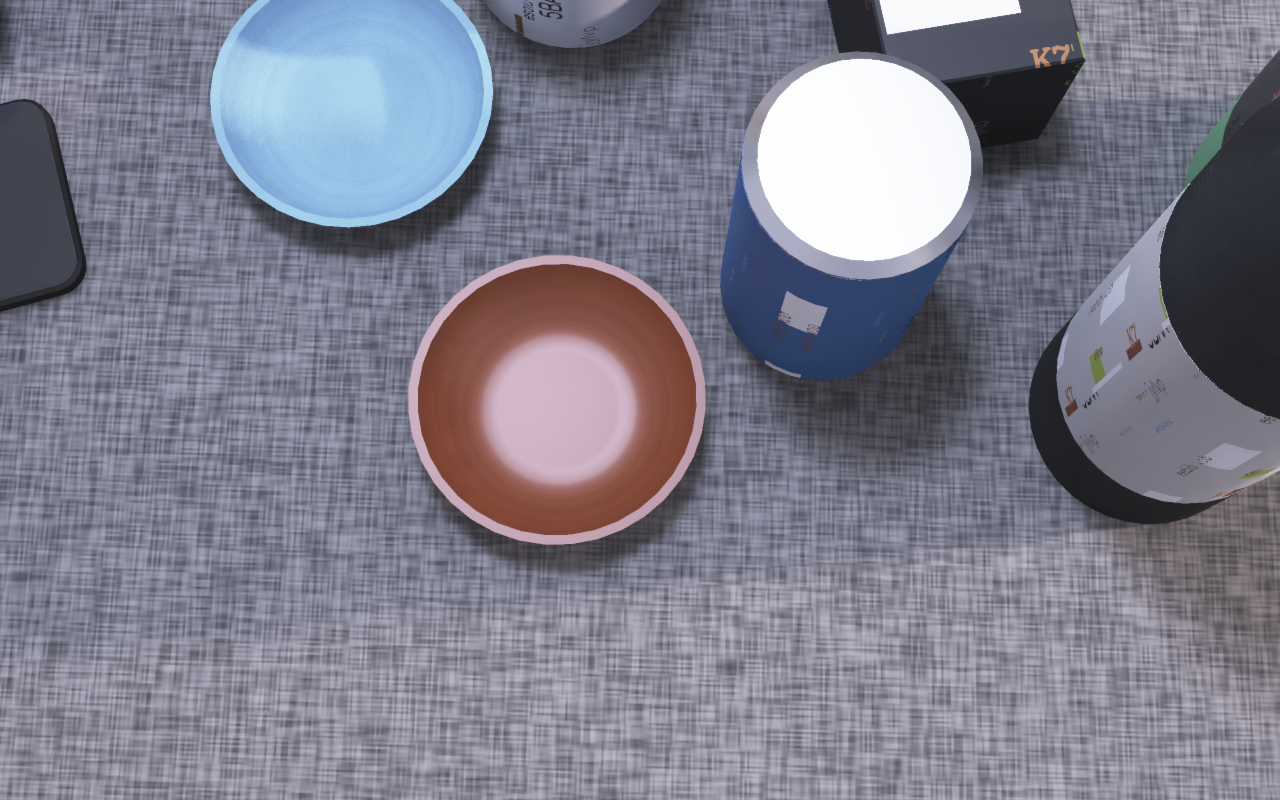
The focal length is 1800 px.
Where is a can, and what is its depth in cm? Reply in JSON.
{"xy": [845, 212], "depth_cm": 48.4}
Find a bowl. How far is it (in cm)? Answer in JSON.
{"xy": [351, 105], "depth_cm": 61.6}
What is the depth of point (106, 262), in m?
0.606
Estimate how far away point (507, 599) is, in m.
0.582
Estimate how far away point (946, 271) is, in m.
0.608
